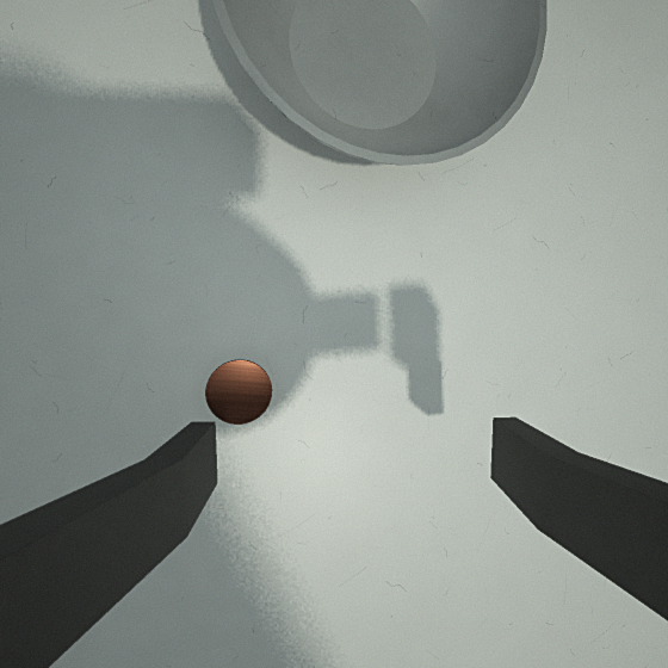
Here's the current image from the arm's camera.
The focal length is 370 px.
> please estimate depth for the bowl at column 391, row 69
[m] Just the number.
0.149
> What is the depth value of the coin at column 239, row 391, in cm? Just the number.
13.9
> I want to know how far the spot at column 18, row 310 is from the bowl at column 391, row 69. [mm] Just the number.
166
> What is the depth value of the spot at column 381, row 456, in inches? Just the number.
6.1
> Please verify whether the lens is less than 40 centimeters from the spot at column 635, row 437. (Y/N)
Y.
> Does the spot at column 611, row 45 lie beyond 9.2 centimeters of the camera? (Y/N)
Y.
